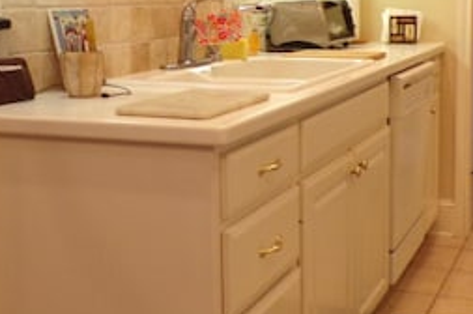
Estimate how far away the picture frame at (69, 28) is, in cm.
196.2
